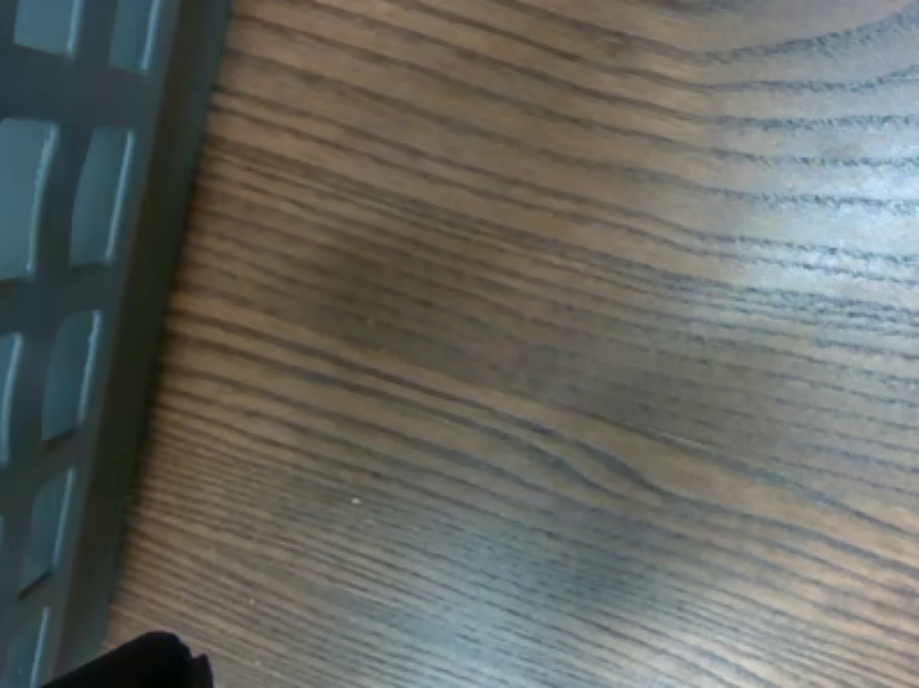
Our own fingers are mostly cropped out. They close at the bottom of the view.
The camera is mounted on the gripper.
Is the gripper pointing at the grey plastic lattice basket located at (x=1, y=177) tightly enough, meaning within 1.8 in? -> No.
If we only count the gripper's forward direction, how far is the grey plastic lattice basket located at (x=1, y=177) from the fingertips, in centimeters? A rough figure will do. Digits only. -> 4
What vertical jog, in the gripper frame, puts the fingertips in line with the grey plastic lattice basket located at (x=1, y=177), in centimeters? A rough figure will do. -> up 6
